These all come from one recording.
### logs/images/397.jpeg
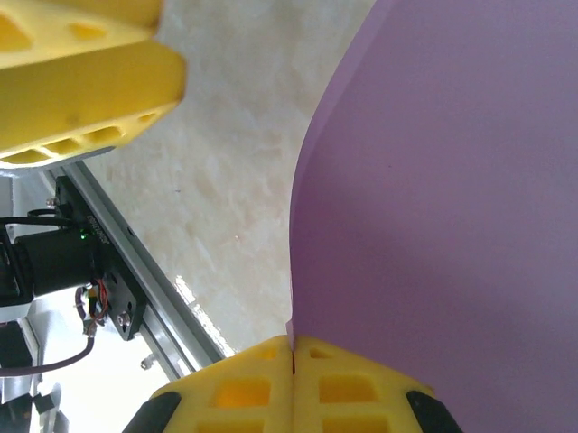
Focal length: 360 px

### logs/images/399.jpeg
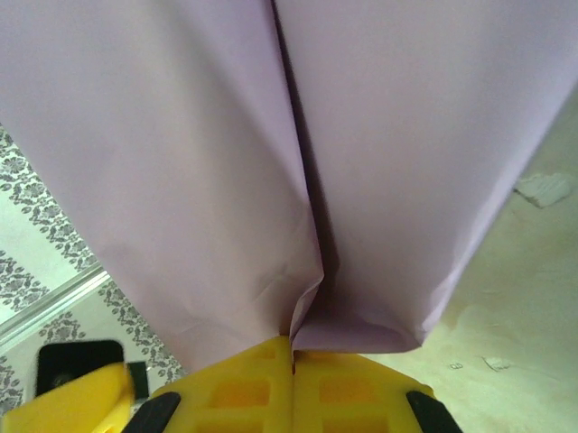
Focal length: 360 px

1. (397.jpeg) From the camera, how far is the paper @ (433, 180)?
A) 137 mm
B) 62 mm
A) 137 mm
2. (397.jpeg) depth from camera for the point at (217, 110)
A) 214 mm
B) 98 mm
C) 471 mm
A) 214 mm
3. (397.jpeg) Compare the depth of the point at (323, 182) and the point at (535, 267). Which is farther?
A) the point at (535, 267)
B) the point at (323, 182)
B) the point at (323, 182)
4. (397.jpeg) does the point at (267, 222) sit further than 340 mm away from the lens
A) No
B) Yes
A) No
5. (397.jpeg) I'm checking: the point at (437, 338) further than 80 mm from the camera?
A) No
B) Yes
B) Yes
